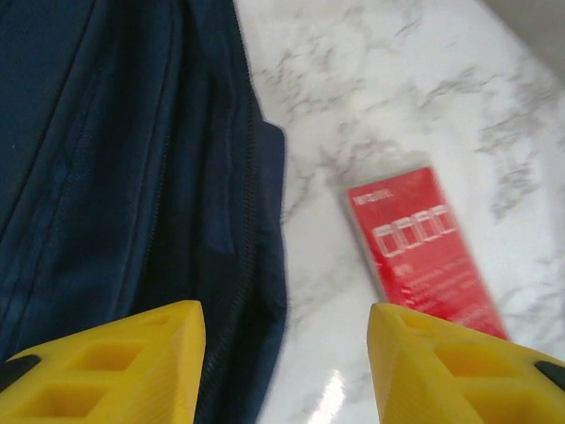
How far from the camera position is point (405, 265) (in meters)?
0.223

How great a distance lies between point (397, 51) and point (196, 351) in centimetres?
27.3

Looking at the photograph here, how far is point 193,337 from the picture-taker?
85 mm

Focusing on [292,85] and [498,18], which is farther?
[498,18]

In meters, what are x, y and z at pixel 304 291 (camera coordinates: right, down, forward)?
(0.012, 0.045, 0.208)

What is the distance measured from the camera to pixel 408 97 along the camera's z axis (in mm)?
274

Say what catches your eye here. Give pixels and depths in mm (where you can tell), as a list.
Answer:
- red booklet (421, 256): 229 mm
- bag (105, 152)

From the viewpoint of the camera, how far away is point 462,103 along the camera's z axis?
0.291 meters

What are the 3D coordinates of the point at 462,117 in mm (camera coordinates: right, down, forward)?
(143, -75, 287)

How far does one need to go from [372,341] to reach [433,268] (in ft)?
0.511

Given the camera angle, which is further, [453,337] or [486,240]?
[486,240]

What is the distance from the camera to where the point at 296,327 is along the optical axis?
7.91 inches

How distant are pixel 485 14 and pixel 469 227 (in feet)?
0.701

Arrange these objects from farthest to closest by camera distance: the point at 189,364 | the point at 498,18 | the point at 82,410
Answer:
the point at 498,18
the point at 189,364
the point at 82,410

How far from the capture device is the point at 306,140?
0.234 m

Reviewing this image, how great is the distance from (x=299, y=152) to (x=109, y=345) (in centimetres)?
17.6

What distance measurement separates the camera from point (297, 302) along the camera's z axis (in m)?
0.205

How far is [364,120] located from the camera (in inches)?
9.99
